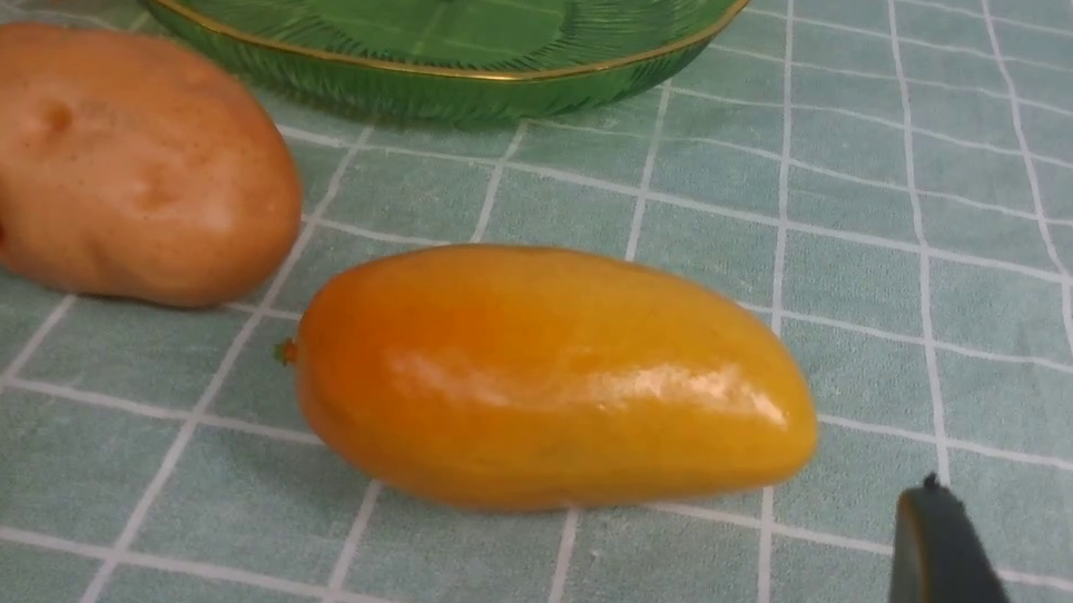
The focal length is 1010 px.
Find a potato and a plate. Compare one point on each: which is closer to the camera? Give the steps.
Potato: at (107, 168), depth ≈ 23.7 cm
Plate: at (409, 9), depth ≈ 40.4 cm
Depths: 23.7 < 40.4
Closer to the camera: potato
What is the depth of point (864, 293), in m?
0.318
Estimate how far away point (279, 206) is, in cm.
25.7
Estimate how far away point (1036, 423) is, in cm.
28.9
